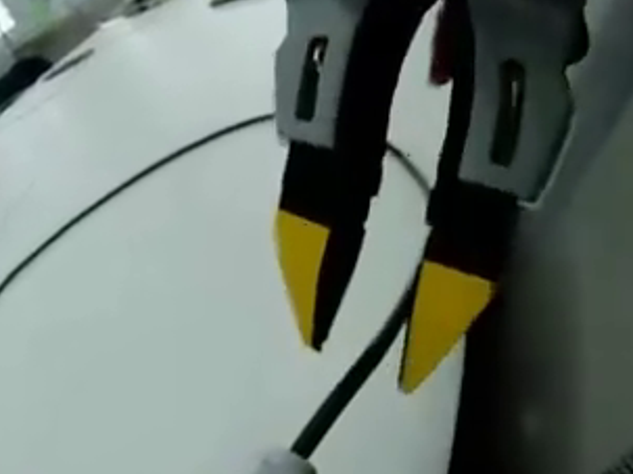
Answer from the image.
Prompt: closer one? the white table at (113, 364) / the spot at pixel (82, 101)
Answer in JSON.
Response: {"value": "white table at (113, 364)"}

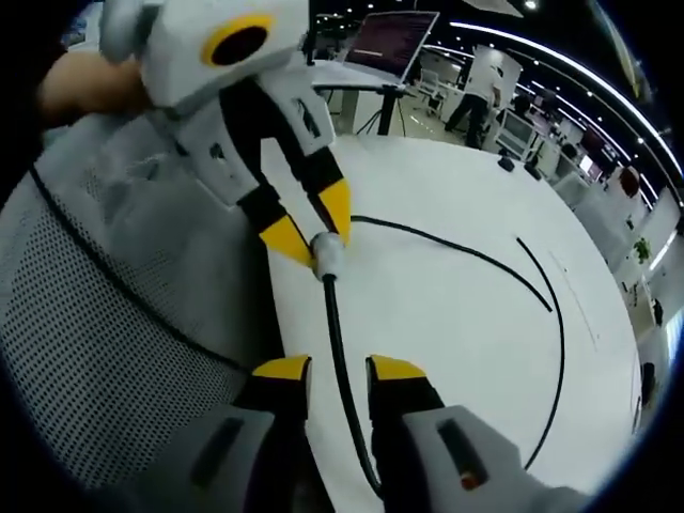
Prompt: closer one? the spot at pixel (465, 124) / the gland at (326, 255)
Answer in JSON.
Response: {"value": "gland at (326, 255)"}

